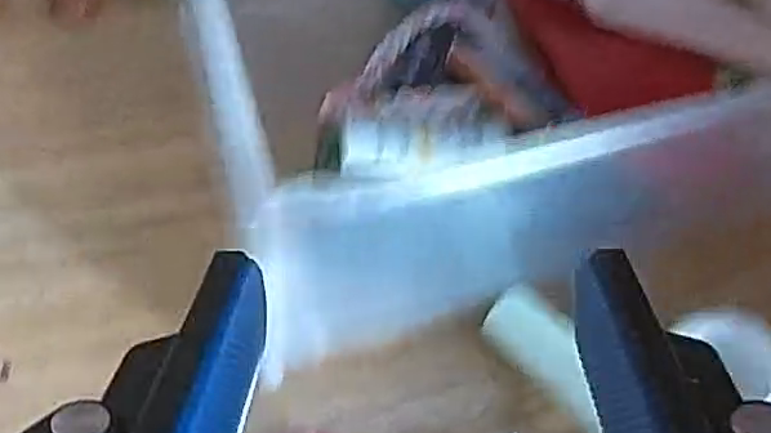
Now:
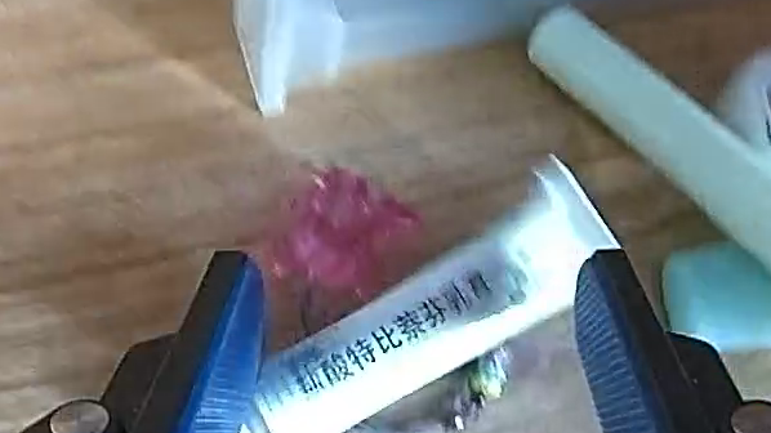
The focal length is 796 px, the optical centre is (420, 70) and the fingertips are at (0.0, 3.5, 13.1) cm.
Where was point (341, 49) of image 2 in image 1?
[325, 336]
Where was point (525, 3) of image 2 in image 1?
[481, 287]
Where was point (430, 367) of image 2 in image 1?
out of view
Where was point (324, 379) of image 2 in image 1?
out of view
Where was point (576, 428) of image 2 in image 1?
out of view
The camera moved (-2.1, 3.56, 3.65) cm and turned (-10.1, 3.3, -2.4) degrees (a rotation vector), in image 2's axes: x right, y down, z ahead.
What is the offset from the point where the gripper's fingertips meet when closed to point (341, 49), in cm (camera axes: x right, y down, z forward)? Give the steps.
Same point in image 1: (325, 336)
Lens distortion: too large to triangulate
Depth: about 15.7 cm
Right of the camera = (x - centre x) * depth / focal length = (341 - 420) * 15.7 / 796 = -1.6 cm
Down from the camera = (y - centre y) * depth / focal length = (49 - 70) * 15.7 / 796 = -0.4 cm
From the fingertips = (right, down, depth) - fingertips = (-1.6, -0.4, 15.7) - (0.0, 3.5, 13.1) = (-1.6, -3.9, 2.6) cm
Between the fingers? no
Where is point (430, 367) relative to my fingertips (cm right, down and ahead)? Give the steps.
Same point in image 1: out of view, so can't triangulate
Depth: about 12.2 cm
Right of the camera: about 0.2 cm
Down from the camera: about 4.8 cm
From the fingertips = (right, down, depth) - fingertips = (0.2, 4.8, 12.2) - (0.0, 3.5, 13.1) = (0.2, 1.3, -0.9) cm
Between the fingers? maybe
